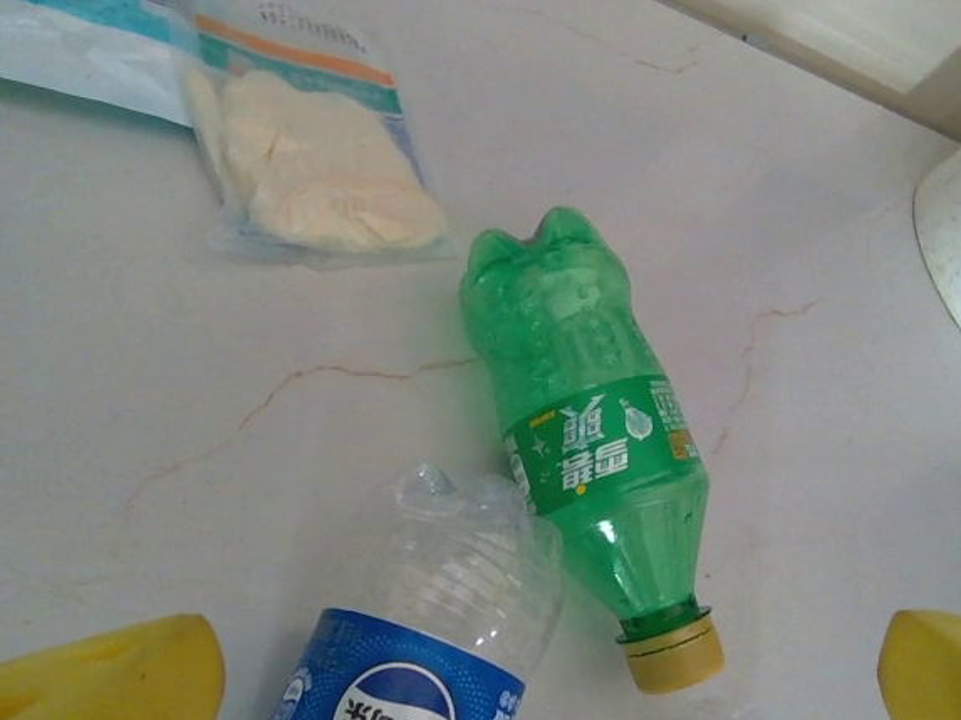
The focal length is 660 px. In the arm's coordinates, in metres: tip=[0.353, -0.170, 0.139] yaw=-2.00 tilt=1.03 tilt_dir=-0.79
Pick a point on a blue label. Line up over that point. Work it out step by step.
Blue label: pixel (389, 714)
Spot straight below the gripper: (401, 682)
Gap right in the image ≈ -0.002 m
Gap up in the image ≈ -0.006 m
Image right, in the arm's axes = (cos(yaw), sin(yaw)) = (cos(-2.00), sin(-2.00)) = (-0.416, -0.909)
Image up, in the arm's axes = (-sin(yaw), cos(yaw)) = (0.909, -0.416)
Move = gap right × image right + gap up × image up = -0.002 × (-0.416, -0.909) + (-0.006) × (0.909, -0.416) = (-0.005, 0.004) m
New position = tip + move = (0.353, -0.170) + (-0.005, 0.004) = (0.348, -0.166) m
Distance to move = √((-0.005)² + 0.004²) = 0.006 m
Lined up already (within 0.02 m)? 0.006 < 0.02, so yes
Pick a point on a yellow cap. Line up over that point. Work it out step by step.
Yellow cap: pixel (680, 658)
Spot straight below the gripper: (401, 682)
Gap right in the image ≈ 0.091 m
Gap up in the image ≈ 0.010 m
Image right, in the arm's axes = (cos(yaw), sin(yaw)) = (cos(-2.00), sin(-2.00)) = (-0.416, -0.909)
Image up, in the arm's axes = (-sin(yaw), cos(yaw)) = (0.909, -0.416)
Move = gap right × image right + gap up × image up = 0.091 × (-0.416, -0.909) + 0.010 × (0.909, -0.416) = (-0.029, -0.087) m
New position = tip + move = (0.353, -0.170) + (-0.029, -0.087) = (0.324, -0.257) m
Distance to move = √((-0.029)² + (-0.087)²) = 0.092 m
Lined up already (within 0.02 m)? 0.092 ≥ 0.02, so no
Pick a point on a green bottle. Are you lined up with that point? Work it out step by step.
Green bottle: pixel (606, 462)
Spot straight below the gripper: (401, 682)
Gap right in the image ≈ 0.057 m
Gap up in the image ≈ 0.061 m
Image right, in the arm's axes = (cos(yaw), sin(yaw)) = (cos(-2.00), sin(-2.00)) = (-0.416, -0.909)
Image up, in the arm's axes = (-sin(yaw), cos(yaw)) = (0.909, -0.416)
Move = gap right × image right + gap up × image up = 0.057 × (-0.416, -0.909) + 0.061 × (0.909, -0.416) = (0.032, -0.077) m
New position = tip + move = (0.353, -0.170) + (0.032, -0.077) = (0.385, -0.247) m
Distance to move = √(0.032² + (-0.077)²) = 0.083 m
Lined up (within 0.02 m)? 0.083 ≥ 0.02, so no
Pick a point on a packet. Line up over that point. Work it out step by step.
Packet: pixel (292, 96)
Spot straight below the gripper: (401, 682)
Gap right in the image ≈ -0.048 m
Gap up in the image ≈ 0.206 m
Image right, in the arm's axes = (cos(yaw), sin(yaw)) = (cos(-2.00), sin(-2.00)) = (-0.416, -0.909)
Image up, in the arm's axes = (-sin(yaw), cos(yaw)) = (0.909, -0.416)
Move = gap right × image right + gap up × image up = -0.048 × (-0.416, -0.909) + 0.206 × (0.909, -0.416) = (0.207, -0.042) m
New position = tip + move = (0.353, -0.170) + (0.207, -0.042) = (0.560, -0.212) m
Distance to move = √(0.207² + (-0.042)²) = 0.211 m
Lined up already (within 0.02 m)? 0.211 ≥ 0.02, so no
